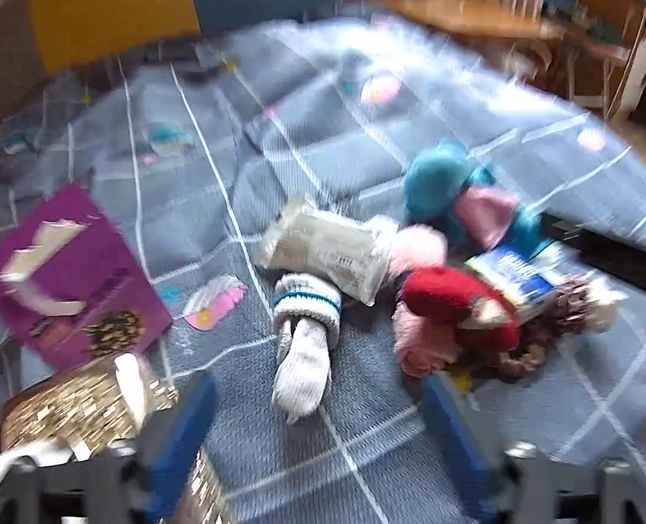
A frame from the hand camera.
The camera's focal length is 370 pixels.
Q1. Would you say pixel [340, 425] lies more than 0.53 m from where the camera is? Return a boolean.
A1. false

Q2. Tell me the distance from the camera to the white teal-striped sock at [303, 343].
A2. approximately 0.239 m

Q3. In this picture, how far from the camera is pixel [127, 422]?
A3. approximately 0.152 m

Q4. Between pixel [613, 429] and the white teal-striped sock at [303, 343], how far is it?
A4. approximately 0.278 m

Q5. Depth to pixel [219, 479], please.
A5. approximately 0.220 m

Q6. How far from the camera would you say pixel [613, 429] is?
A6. approximately 0.214 m

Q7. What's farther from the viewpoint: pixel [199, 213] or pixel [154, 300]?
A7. pixel [199, 213]

